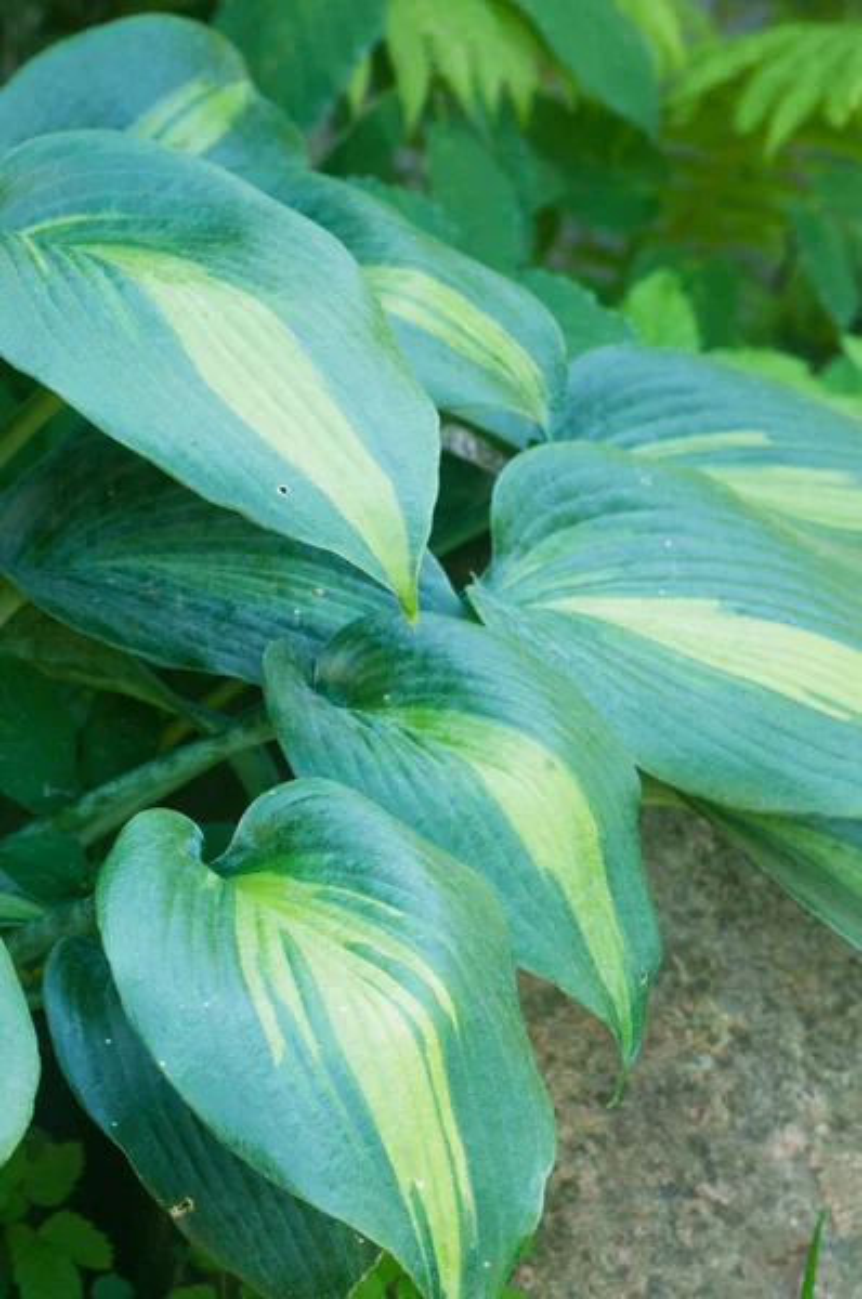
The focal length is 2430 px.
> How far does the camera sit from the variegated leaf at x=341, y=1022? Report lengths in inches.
27.5 in from the camera.
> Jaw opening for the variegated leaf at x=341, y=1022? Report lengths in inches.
I'd say 4.2 in.
